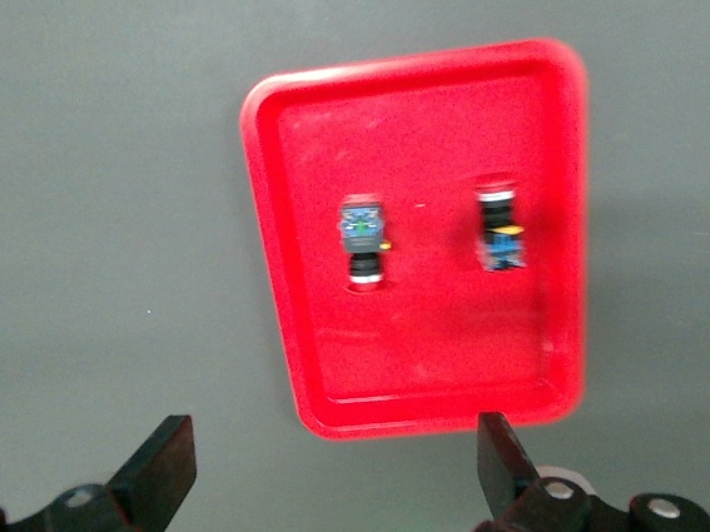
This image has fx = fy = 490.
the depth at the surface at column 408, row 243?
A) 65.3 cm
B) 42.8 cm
B
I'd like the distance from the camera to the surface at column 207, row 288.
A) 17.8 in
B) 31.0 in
A
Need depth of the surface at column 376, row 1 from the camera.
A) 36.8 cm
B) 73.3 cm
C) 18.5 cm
A
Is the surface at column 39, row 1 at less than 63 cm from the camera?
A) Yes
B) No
A
